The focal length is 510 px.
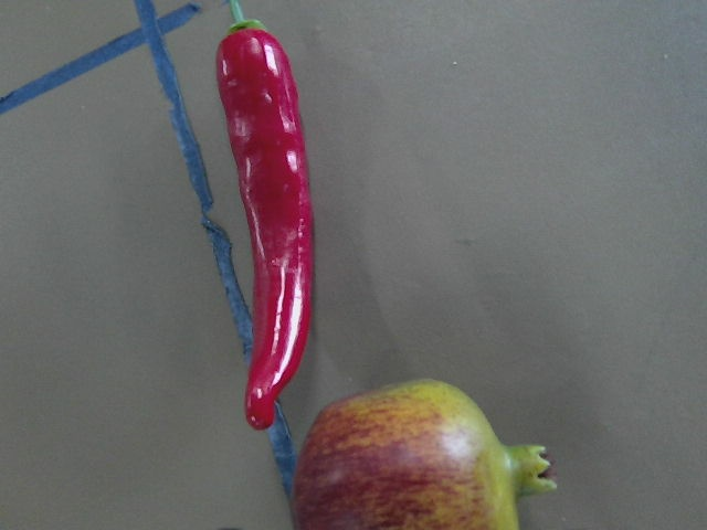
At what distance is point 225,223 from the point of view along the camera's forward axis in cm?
24.9

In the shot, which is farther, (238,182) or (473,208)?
(238,182)

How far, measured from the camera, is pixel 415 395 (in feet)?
0.562

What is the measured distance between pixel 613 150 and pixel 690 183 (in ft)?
0.110

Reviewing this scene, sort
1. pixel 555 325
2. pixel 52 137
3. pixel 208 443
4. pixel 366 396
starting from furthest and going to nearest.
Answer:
pixel 52 137
pixel 208 443
pixel 555 325
pixel 366 396

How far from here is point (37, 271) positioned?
0.872 ft

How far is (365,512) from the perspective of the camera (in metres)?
0.150

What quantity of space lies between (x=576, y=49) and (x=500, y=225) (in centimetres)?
8.7

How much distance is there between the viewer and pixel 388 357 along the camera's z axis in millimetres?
227

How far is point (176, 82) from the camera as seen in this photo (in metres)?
0.264

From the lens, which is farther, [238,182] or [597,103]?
[238,182]

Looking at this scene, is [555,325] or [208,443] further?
[208,443]

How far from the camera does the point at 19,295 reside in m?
0.266

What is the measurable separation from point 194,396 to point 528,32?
0.753 ft

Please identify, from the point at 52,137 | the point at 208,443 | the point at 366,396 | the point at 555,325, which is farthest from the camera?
the point at 52,137

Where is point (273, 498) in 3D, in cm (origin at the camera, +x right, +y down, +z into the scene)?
(-3.6, 10.5, 22.8)

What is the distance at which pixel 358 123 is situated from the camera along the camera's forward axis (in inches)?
9.56

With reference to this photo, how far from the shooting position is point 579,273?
21.7 cm

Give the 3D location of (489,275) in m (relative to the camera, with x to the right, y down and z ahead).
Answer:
(0.059, 0.005, 0.223)

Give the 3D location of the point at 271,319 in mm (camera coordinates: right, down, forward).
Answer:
(-34, 23, 209)

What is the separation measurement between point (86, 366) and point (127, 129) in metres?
0.122

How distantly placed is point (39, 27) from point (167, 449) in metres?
0.242

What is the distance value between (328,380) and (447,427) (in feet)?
0.273
